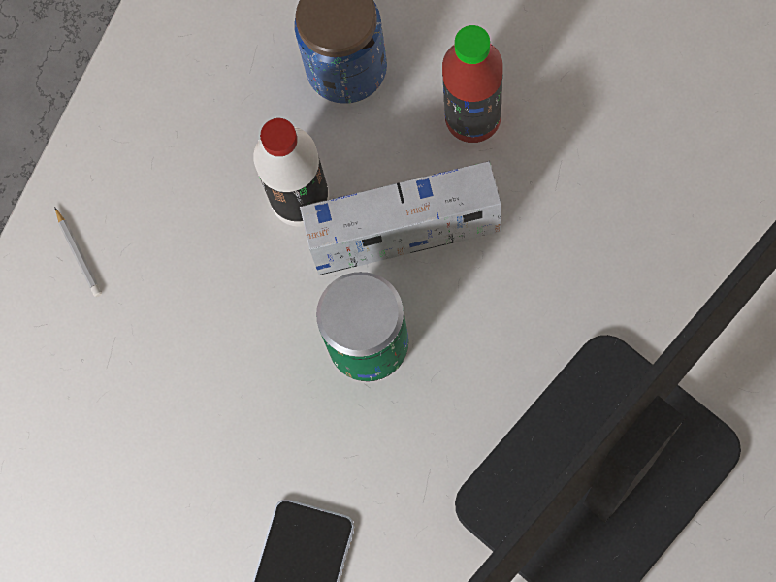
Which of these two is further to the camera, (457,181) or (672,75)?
(672,75)

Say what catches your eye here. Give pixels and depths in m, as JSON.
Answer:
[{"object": "bottle", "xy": [289, 170], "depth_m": 1.294}]

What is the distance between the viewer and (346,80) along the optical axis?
1391 mm

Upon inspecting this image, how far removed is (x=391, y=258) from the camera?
4.604ft

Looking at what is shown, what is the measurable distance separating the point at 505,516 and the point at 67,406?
41.1 centimetres

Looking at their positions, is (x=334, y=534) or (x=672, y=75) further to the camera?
(x=672, y=75)

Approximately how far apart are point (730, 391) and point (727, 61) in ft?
1.05

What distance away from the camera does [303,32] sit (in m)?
1.34

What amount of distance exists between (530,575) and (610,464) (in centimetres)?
25.4

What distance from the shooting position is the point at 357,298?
1.28 metres

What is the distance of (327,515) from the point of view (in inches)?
52.55

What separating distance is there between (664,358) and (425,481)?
433mm

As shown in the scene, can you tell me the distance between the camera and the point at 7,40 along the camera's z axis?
2.30 m

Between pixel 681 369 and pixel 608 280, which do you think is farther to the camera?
pixel 608 280

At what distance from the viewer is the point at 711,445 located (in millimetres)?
1330

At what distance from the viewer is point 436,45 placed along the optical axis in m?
1.46

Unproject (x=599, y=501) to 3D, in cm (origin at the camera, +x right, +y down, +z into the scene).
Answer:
(17.5, 17.3, 124.7)

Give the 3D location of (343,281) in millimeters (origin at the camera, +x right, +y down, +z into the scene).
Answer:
(-38, -8, 1285)
